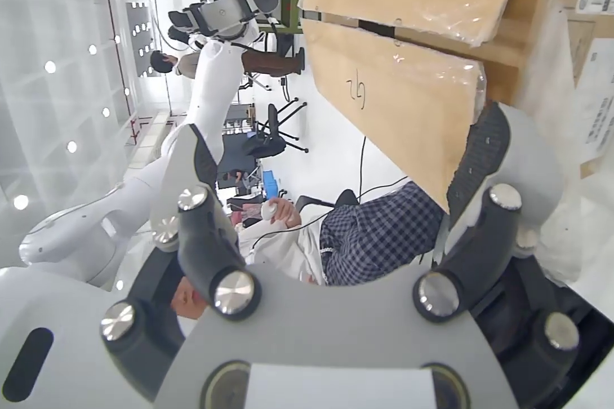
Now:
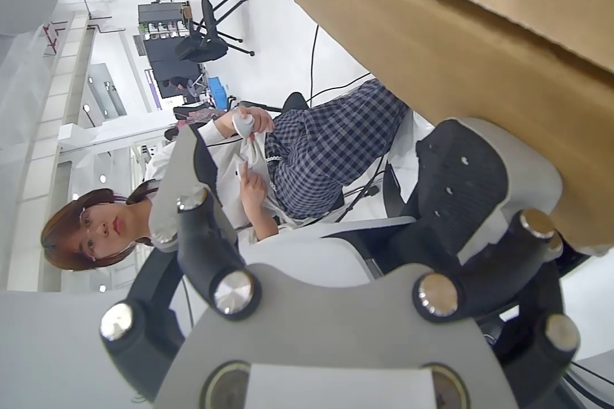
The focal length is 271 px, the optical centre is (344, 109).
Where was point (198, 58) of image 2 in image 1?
[259, 154]
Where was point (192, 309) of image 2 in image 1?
hidden
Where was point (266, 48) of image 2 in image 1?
[318, 146]
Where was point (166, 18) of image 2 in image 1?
[233, 117]
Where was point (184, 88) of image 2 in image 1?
[240, 180]
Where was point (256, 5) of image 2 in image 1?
[313, 110]
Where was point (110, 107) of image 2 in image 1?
hidden
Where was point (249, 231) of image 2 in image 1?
hidden
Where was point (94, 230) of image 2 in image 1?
[176, 303]
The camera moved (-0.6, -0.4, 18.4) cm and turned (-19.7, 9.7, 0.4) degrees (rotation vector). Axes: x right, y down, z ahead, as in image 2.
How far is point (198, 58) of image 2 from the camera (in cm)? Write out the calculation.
Match in image 1: (259, 154)
Lens distortion: small
Corrected for the turn = (259, 154) rotated by (19.7, -9.7, -0.4) degrees = (205, 60)
Shift in x = 205 - 198 = 7 px, too small to triangulate
Depth ≈ 282.4 cm
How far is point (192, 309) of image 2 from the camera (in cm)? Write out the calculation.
Match in image 1: hidden, so can't triangulate
Depth ≈ 22.8 cm
